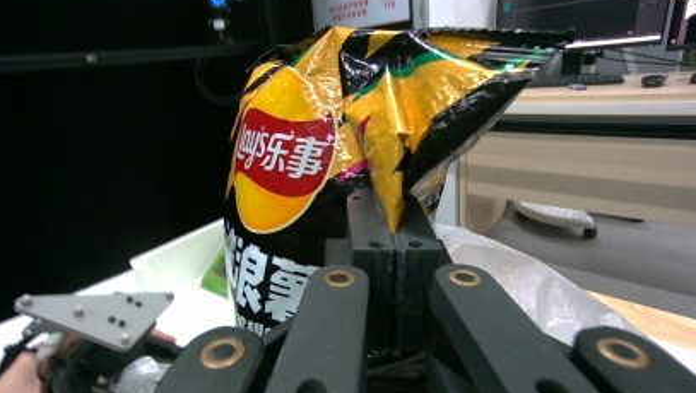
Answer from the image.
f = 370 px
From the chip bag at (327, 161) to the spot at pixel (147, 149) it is 57.0 inches.
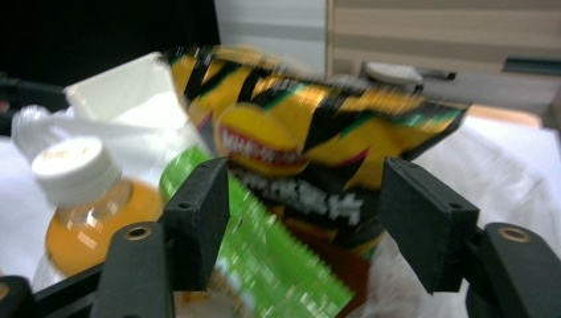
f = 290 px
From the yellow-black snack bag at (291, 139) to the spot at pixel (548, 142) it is 16.3 inches.
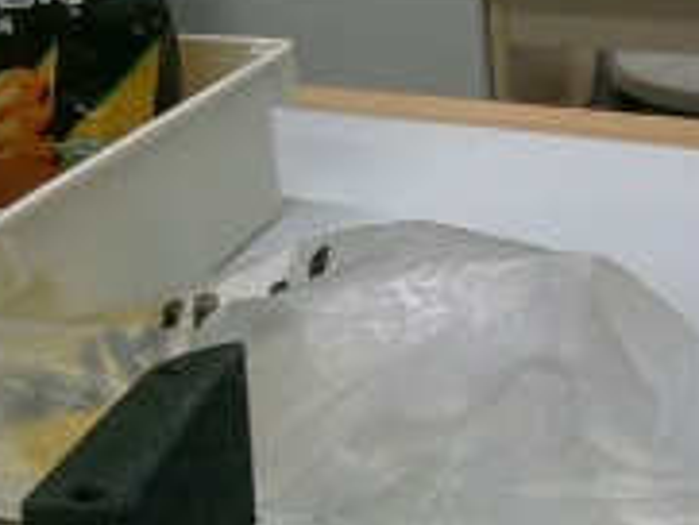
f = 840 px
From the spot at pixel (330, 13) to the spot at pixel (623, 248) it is 55.9 inches.
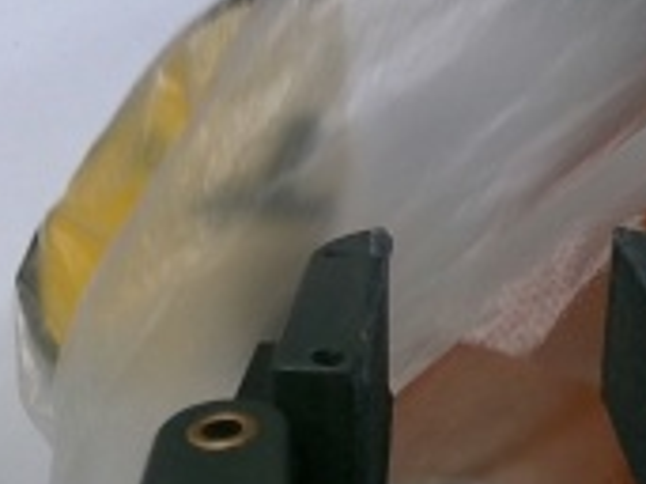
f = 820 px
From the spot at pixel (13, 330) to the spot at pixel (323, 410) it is 7.0 inches.
